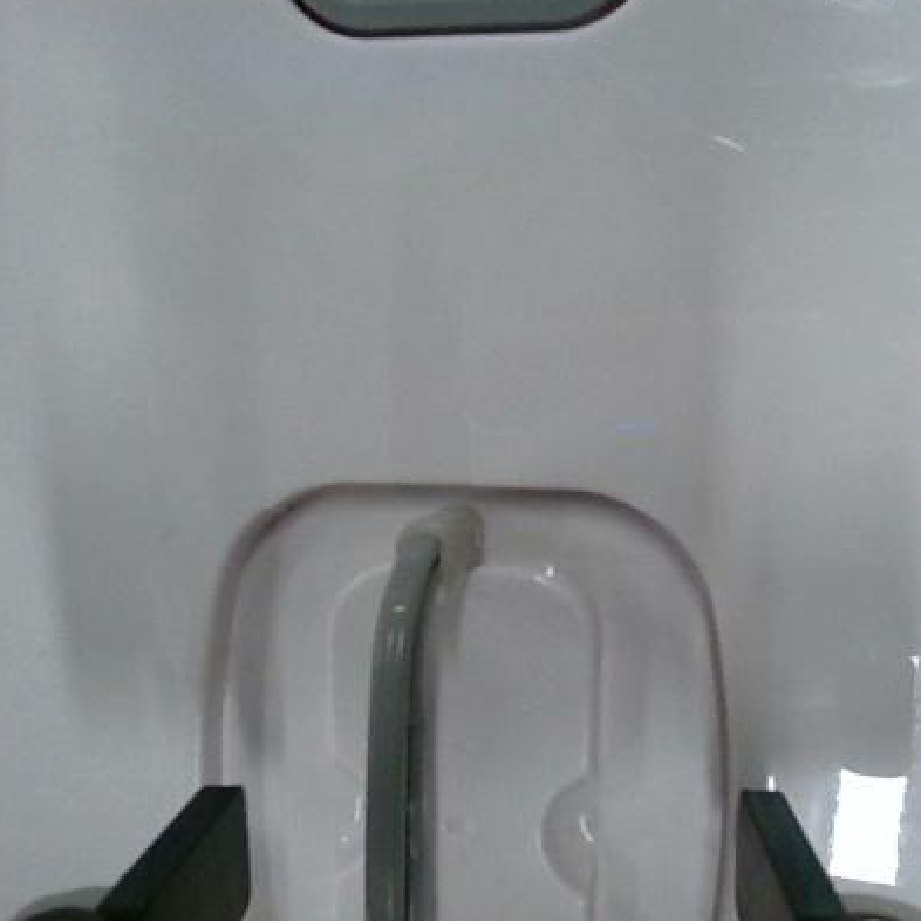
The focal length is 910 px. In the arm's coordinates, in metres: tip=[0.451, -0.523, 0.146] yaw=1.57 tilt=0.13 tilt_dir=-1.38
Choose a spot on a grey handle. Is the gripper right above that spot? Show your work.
Grey handle: pixel (401, 727)
Spot straight below the gripper: (491, 845)
Error right in the picture ≈ -0.014 m
Error up in the picture ≈ 0.024 m
Picture right, in the arm's axes = (cos(yaw), sin(yaw)) = (cos(1.57), sin(1.57)) = (0.001, 1.000)
Picture up, in the arm's axes = (-sin(yaw), cos(yaw)) = (-1.000, 0.001)
Move = error right × picture right + error up × picture up = -0.014 × (0.001, 1.000) + 0.024 × (-1.000, 0.001) = (-0.024, -0.014) m
Goal = tip + move = (0.451, -0.523) + (-0.024, -0.014) = (0.427, -0.537) m
Distance to move = √((-0.024)² + (-0.014)²) = 0.028 m
Lined up (within 0.02 m)? 0.028 ≥ 0.02, so no
